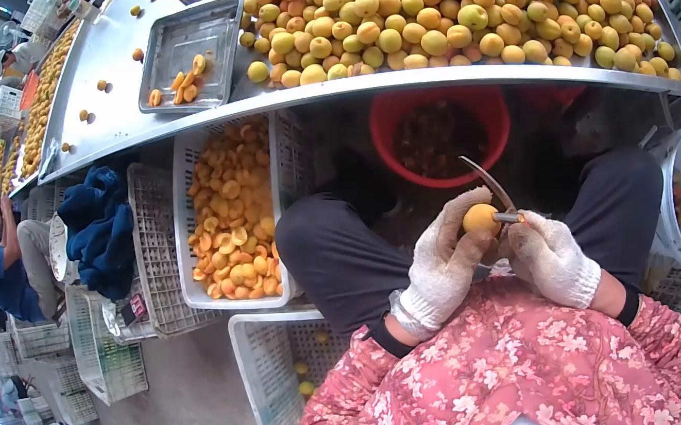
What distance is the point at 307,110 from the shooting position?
3.080 ft

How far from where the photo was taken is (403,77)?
16.44 inches

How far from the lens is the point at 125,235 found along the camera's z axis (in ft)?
2.383

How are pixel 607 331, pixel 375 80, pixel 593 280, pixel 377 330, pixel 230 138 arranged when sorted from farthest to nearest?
pixel 230 138 → pixel 375 80 → pixel 377 330 → pixel 593 280 → pixel 607 331

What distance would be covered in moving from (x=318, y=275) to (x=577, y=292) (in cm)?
35.1

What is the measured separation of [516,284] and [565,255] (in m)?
0.107

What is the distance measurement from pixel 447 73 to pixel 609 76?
281 mm

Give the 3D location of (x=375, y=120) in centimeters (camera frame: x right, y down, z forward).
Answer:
(7.2, -19.7, 65.5)

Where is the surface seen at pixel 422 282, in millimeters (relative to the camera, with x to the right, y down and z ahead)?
(80, 70, 300)

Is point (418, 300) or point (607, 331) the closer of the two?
point (607, 331)

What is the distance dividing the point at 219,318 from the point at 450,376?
0.891 metres

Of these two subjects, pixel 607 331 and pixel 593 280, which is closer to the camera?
pixel 607 331

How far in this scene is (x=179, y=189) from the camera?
81.4 centimetres

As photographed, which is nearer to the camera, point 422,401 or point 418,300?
point 422,401

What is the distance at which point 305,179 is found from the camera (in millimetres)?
847

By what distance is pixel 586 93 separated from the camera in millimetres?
622

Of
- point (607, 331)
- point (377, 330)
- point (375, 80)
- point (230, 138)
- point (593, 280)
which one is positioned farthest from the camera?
point (230, 138)

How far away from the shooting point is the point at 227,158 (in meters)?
0.822

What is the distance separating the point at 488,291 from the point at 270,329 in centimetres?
68.5

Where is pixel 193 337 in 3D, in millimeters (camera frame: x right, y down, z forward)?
(-562, 460, 1026)

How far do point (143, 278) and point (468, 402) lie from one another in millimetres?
825

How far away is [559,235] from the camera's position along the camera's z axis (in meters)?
0.237

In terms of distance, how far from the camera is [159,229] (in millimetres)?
847
